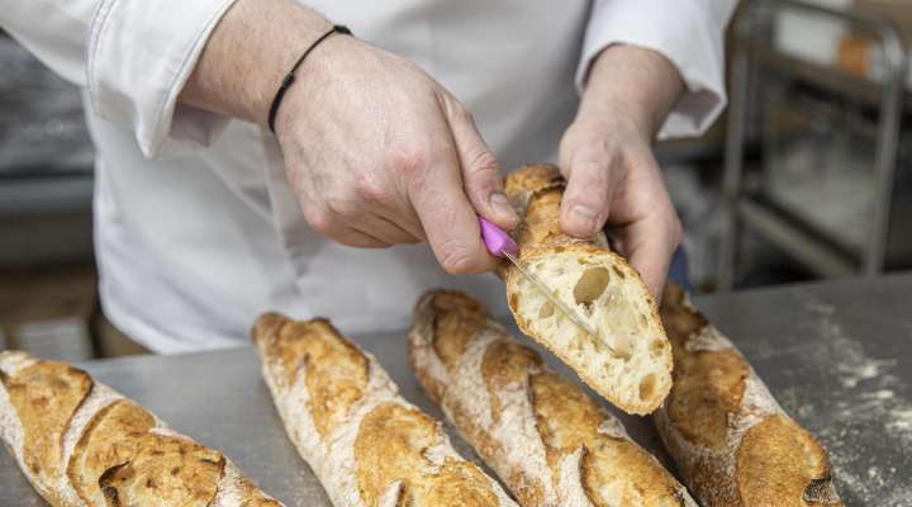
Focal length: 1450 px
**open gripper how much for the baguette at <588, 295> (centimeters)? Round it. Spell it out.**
six centimetres

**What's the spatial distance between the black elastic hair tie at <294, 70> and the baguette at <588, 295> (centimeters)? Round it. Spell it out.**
nineteen centimetres

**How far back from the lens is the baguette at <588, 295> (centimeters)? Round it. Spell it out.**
seventy-two centimetres

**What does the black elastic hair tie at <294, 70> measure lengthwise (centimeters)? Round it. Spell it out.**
six centimetres

